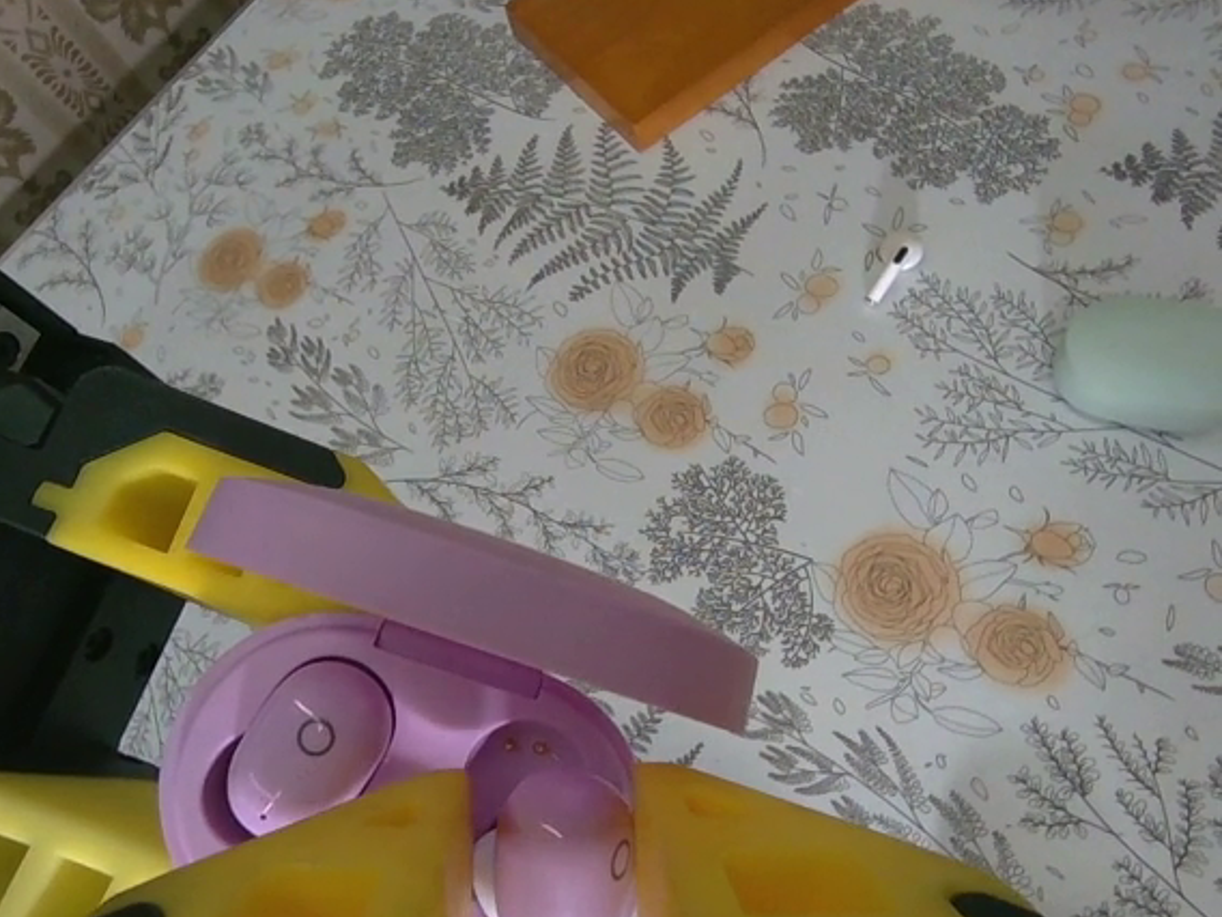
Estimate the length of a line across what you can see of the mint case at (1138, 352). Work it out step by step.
Real size ≈ 4.5 cm
Edges: (1138, 295), (1138, 427)
Size in pixels = 427 − 295 = 132 px
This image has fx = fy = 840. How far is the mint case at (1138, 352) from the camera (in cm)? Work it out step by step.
Distance from the camera = focal length × real size / size in pixels = 840 × 4.5 / 132 = 28.6 cm
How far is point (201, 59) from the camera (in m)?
0.519
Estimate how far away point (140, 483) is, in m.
0.113
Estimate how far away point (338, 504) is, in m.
0.089
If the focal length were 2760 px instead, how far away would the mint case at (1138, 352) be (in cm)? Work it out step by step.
Distance from the camera = focal length × real size / size in pixels = 2760 × 4.5 / 132 = 94.1 cm
